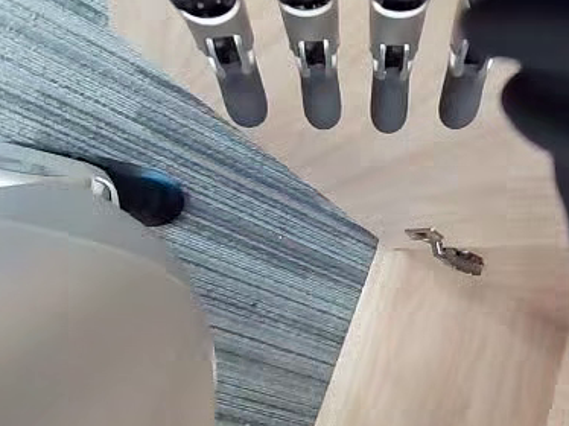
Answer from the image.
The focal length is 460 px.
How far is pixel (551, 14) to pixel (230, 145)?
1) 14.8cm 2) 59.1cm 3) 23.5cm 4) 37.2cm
2
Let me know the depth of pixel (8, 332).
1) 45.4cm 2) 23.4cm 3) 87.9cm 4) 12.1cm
4
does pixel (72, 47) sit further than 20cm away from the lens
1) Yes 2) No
1
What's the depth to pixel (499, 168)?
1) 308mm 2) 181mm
1
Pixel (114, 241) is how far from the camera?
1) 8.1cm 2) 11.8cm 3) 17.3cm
3
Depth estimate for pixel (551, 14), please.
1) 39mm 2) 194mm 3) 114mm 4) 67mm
1
